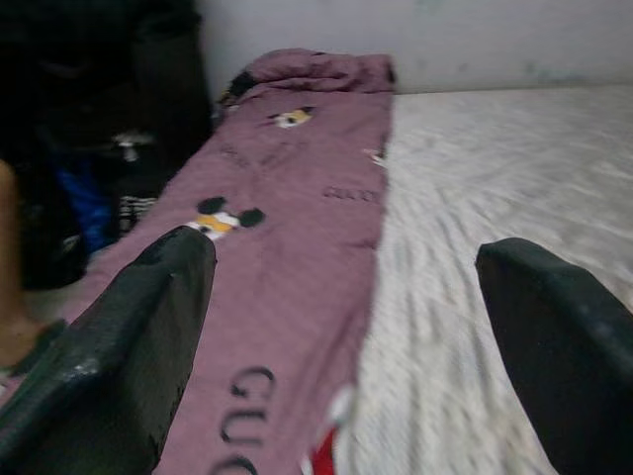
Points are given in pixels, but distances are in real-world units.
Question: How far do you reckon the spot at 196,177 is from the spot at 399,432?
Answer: 62.9 cm

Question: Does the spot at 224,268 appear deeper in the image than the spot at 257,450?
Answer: Yes

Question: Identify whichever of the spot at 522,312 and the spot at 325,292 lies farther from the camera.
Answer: The spot at 325,292

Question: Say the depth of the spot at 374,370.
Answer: 42.9 cm

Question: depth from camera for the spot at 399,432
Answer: 37.1 cm

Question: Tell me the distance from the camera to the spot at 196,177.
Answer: 82.2 cm

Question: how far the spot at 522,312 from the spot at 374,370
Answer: 37.0 cm

